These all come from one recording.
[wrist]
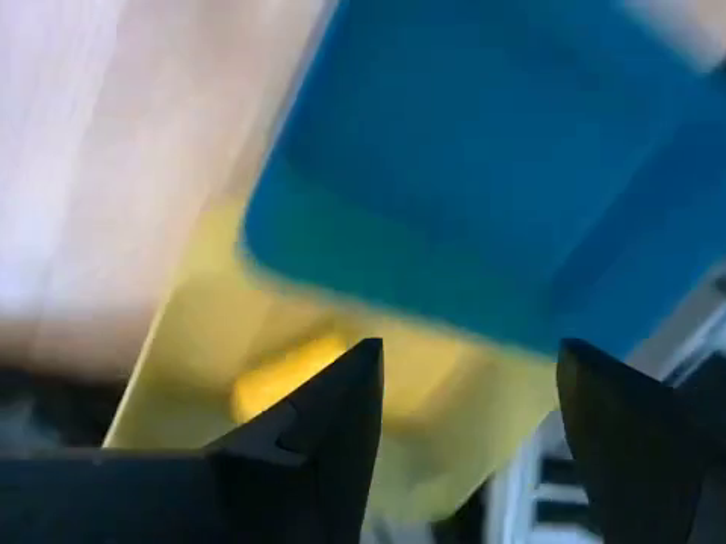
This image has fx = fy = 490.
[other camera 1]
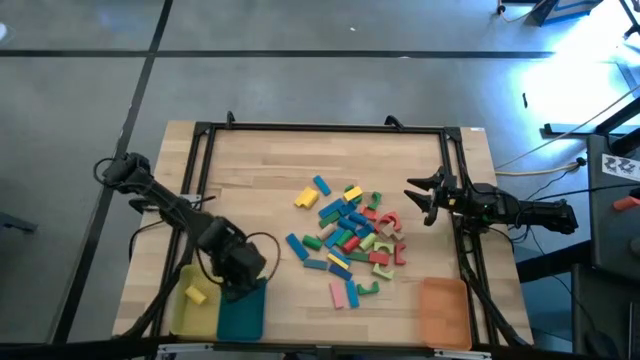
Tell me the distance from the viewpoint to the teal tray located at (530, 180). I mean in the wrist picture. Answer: The camera is 234 millimeters from the teal tray located at (530, 180).
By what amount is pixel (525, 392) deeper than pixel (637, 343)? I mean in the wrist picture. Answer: I'd say 39 millimeters.
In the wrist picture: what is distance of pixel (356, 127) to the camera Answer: It's 207 millimeters away.
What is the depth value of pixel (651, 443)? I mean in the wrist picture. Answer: It's roughly 64 millimeters from the lens.
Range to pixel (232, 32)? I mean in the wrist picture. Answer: The depth is 182 millimeters.
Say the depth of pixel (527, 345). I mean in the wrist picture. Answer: 221 millimeters, roughly.
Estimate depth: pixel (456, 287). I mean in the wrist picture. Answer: Its depth is about 230 millimeters.
